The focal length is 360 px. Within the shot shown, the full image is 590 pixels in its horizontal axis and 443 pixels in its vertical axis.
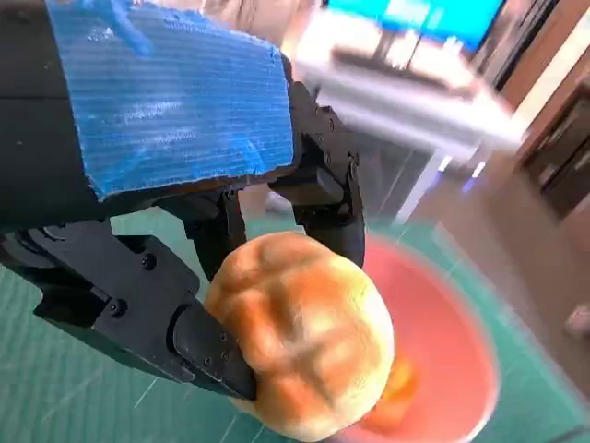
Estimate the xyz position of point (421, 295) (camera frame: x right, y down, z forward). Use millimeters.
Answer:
(126, 71, 355)

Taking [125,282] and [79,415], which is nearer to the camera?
[125,282]

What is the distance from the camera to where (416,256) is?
0.531 metres

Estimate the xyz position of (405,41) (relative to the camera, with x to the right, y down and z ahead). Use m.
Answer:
(0.328, -0.538, 1.057)

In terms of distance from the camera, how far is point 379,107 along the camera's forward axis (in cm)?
95.9

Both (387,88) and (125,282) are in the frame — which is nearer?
(125,282)

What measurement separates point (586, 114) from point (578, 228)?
0.681m

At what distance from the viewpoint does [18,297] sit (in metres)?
0.310

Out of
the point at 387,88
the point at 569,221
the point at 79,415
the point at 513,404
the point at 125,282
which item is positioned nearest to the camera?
the point at 125,282

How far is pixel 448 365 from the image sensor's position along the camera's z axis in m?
0.309

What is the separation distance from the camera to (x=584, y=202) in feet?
6.969

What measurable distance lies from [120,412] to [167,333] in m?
0.237

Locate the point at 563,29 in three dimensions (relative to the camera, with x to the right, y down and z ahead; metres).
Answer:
(1.764, -1.271, 2.344)

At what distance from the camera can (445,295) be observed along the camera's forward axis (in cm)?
34.4

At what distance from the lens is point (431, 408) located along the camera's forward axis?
0.285 meters

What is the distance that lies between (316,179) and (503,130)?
40.44 inches

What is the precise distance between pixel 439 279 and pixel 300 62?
71.9cm

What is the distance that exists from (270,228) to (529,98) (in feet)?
9.238

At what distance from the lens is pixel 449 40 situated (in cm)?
105.5

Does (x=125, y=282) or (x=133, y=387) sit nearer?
(x=125, y=282)

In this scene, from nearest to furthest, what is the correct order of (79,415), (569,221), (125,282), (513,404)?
1. (125,282)
2. (79,415)
3. (513,404)
4. (569,221)

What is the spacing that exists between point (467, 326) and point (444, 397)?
0.065 m

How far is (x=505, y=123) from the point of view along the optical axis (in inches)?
39.73
